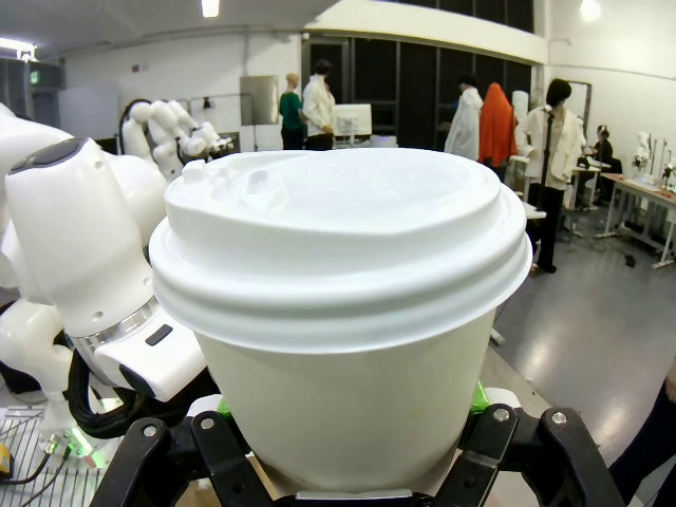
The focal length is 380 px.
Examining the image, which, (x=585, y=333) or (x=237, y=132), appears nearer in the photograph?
(x=585, y=333)

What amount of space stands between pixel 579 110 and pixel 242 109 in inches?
245.88

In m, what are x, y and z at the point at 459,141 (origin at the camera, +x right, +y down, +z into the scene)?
(1.150, -1.140, 3.407)

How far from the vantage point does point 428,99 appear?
6.584 metres

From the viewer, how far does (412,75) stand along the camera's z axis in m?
6.318

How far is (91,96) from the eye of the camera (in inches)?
180.03

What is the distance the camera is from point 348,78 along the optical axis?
19.782 feet

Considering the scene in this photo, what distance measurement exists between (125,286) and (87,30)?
17.714 feet

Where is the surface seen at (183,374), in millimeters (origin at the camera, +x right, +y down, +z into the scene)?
(-100, 73, 227)

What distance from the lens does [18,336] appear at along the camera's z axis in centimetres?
51.6

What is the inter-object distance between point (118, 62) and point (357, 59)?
12.979 ft

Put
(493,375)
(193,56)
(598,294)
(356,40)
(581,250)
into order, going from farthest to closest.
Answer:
1. (356,40)
2. (193,56)
3. (581,250)
4. (598,294)
5. (493,375)

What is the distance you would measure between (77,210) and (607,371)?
266.7 centimetres

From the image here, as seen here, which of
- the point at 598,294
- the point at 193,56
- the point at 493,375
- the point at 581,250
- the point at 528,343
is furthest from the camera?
the point at 193,56

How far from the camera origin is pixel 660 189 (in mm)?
3259

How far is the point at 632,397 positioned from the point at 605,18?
665.2cm

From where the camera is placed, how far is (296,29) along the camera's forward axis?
5.463m

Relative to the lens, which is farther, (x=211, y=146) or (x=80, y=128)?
(x=80, y=128)

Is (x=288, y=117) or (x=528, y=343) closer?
(x=528, y=343)

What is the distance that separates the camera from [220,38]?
5.169 meters

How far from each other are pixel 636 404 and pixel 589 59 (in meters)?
6.650

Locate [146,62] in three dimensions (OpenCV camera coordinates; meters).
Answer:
(-3.001, -3.099, 4.922)

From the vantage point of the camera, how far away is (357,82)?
20.021 ft
